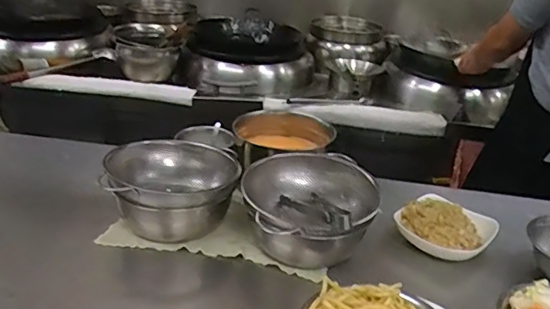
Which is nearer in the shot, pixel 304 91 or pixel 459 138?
pixel 459 138

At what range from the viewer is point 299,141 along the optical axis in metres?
1.12

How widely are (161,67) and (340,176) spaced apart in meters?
1.22

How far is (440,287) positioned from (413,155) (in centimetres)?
93.2

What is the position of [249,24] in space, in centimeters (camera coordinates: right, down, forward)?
(-11.3, -57.8, 226.5)

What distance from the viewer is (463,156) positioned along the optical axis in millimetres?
1715

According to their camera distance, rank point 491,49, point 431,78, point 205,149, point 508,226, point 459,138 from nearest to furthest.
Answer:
point 205,149 → point 508,226 → point 491,49 → point 459,138 → point 431,78

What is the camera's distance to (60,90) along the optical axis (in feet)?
5.62

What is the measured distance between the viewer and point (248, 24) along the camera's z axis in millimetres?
2256

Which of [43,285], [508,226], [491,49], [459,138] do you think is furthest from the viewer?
[459,138]

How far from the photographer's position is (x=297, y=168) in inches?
35.52

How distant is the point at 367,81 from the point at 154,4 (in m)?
1.00

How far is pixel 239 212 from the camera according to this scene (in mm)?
890

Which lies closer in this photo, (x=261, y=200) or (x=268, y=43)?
(x=261, y=200)

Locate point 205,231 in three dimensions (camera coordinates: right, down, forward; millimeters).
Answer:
(-117, 130, 869)

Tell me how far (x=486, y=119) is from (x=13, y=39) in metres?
1.88

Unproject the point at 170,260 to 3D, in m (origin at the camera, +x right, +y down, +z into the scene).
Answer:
(-0.169, 0.172, 0.828)

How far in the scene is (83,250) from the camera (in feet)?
2.75

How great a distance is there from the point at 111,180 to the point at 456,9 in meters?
1.90

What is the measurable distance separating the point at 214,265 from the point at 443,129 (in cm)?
110.0

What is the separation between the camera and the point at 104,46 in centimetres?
201.8

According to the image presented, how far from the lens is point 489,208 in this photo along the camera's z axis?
110.3cm

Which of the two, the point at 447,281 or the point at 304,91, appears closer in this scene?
the point at 447,281
